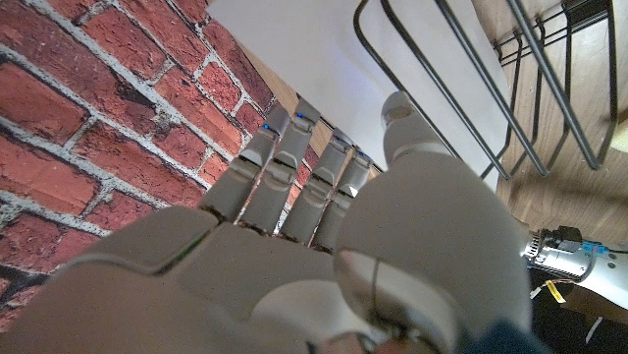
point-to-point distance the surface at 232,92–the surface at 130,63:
166mm
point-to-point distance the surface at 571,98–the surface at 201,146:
577mm
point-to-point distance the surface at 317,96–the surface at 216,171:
397mm
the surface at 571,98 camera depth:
283mm
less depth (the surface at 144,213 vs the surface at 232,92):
the surface at 144,213
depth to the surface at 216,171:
459mm
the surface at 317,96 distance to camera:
124mm
